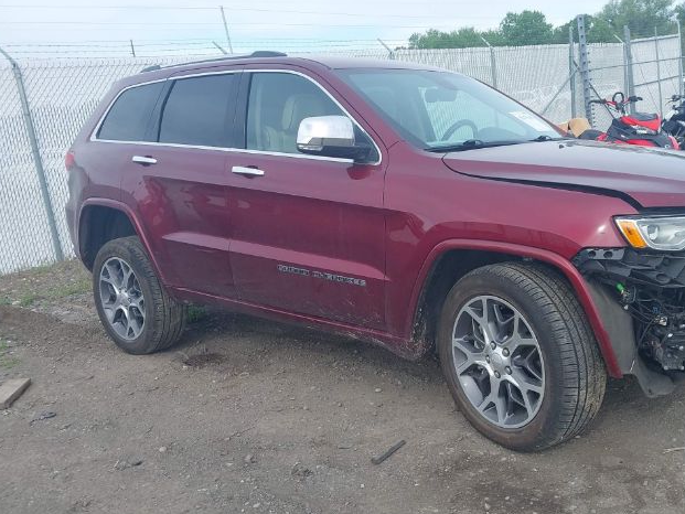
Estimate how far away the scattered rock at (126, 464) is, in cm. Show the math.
Edge pixels: (113, 466), (143, 463)
Actual size ≈ 14.7 cm
Size in pixels = sqrt((143 - 113)^2 + (466 - 463)^2) = 30 px
Focal length ≈ 760 px
Depth = focal length * actual size / size in pixels = 760 * 14.7 / 30 = 372.4 cm
